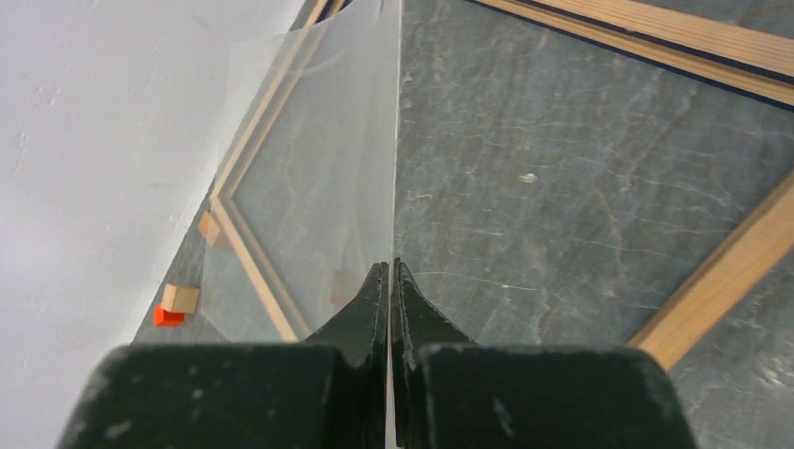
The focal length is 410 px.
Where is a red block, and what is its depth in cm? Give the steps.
Location: (167, 318)
Opposite edges: (154, 315), (183, 315)
Size in the image = 183 - 154 = 29 px
Real size ~ 3.3 cm
Depth = focal length * real size / size in the image = 410 * 3.3 / 29 = 46.7 cm
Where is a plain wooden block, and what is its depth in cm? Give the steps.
Location: (180, 296)
Opposite edges: (163, 297), (197, 301)
Size in the image = sqrt((197 - 163)**2 + (301 - 297)**2) = 34 px
Real size ~ 3.8 cm
Depth = focal length * real size / size in the image = 410 * 3.8 / 34 = 45.8 cm
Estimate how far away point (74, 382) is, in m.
0.604
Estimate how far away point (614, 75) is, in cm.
24.1
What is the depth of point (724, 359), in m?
0.183
